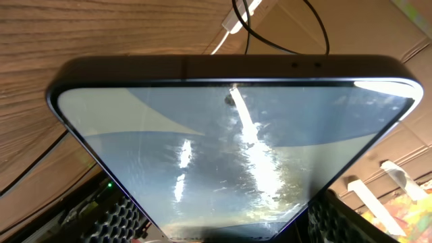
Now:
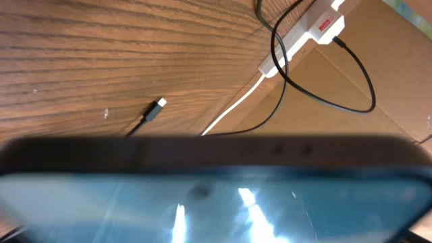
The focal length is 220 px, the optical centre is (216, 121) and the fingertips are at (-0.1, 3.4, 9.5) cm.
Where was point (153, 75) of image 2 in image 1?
[117, 29]
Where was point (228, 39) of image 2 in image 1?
out of view
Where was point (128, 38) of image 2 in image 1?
out of view
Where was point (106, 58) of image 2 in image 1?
[65, 8]
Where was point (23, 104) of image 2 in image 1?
out of view
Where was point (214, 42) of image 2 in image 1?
out of view
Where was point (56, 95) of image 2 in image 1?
[16, 50]
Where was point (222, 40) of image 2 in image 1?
out of view
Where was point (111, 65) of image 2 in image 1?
[70, 17]
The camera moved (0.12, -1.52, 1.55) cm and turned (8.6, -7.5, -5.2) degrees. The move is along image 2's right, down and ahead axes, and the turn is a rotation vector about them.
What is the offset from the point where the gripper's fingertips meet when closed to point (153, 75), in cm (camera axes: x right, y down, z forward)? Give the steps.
Same point in image 1: (117, 29)
Lens distortion: small
With the camera's turn undone = (117, 29) rotated by (-8.6, 7.5, 5.2) degrees = (160, 62)
Disparity in y = 62 - 75 = -13 px
Pixels from centre = 62 - 121 = -59 px
Depth = (focal length · move down - pixels from centre · move ahead) / disparity = (220 · (-1.52) - (-59) · 1.55) / (-13) = (-334.4 - (-91.45)) / (-13) = -242.95 / (-13) = 18.7 cm
Right of the camera = (x - centre x) · depth / focal length = (153 - 216) · 18.7 / 220 = -5.4 cm
Down from the camera = (y - centre y) · depth / focal length = (75 - 121) · 18.7 / 220 = -3.9 cm
Offset = (right, down, depth) - fingertips = (-5.4, -3.9, 18.7) - (-0.1, 3.4, 9.5) = (-5.3, -7.3, 9.2) cm
Between the fingers? no
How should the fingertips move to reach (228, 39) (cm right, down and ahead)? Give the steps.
Same point in image 1: out of view, so can't triangulate
Depth by eye ≈ 23.5 cm
Right of the camera = (x - centre x) · depth / focal length = (228 - 216) · 23.5 / 220 = 1.3 cm
Down from the camera = (y - centre y) · depth / focal length = (39 - 121) · 23.5 / 220 = -8.8 cm
Offset = (right, down, depth) - fingertips = (1.3, -8.8, 23.5) - (-0.1, 3.4, 9.5) = (1.4, -12.2, 14.0) cm
Between the fingers? no
